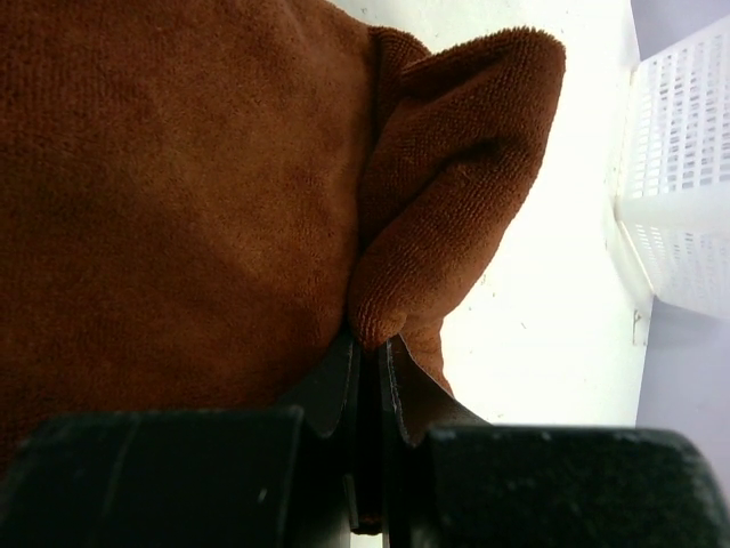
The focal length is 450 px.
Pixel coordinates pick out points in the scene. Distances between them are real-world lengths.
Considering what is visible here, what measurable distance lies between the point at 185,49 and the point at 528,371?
263 millimetres

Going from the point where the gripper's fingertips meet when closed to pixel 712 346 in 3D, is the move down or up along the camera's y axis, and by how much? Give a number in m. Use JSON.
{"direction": "down", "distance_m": 0.072}

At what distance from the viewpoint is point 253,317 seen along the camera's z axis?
113 millimetres

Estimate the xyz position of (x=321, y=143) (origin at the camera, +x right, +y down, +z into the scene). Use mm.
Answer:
(-16, -40, 132)

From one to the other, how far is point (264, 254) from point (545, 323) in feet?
0.814

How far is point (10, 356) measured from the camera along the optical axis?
0.079 m

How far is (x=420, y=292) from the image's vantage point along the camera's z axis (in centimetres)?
12.7

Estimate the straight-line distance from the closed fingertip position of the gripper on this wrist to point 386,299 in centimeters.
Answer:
2.7

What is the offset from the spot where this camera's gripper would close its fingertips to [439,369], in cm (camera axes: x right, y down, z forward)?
(2.7, 1.6, 2.4)

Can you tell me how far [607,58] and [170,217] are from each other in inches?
17.95

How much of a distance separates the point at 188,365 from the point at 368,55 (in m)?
0.111

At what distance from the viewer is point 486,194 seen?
0.121 m

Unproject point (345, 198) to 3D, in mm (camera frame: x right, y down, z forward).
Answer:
(-9, -26, 138)

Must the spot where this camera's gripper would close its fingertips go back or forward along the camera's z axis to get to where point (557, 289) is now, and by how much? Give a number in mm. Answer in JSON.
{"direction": "forward", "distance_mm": 177}

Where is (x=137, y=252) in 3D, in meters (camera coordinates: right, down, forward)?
(-0.049, -0.006, 0.093)

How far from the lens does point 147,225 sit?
93 millimetres

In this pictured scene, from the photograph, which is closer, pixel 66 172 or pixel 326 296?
pixel 66 172

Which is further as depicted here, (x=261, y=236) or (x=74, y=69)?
(x=261, y=236)

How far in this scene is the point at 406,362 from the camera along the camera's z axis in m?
0.110

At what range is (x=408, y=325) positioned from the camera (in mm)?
138

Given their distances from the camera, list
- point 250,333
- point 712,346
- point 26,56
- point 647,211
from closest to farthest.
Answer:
point 26,56, point 250,333, point 647,211, point 712,346

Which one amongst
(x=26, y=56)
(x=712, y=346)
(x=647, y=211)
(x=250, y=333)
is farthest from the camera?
(x=712, y=346)

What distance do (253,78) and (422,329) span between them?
9.3 centimetres

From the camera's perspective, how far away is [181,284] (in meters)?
0.100

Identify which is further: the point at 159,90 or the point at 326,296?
the point at 326,296

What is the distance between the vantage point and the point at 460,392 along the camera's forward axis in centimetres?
22.3

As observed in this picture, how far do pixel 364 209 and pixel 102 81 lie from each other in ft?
0.250
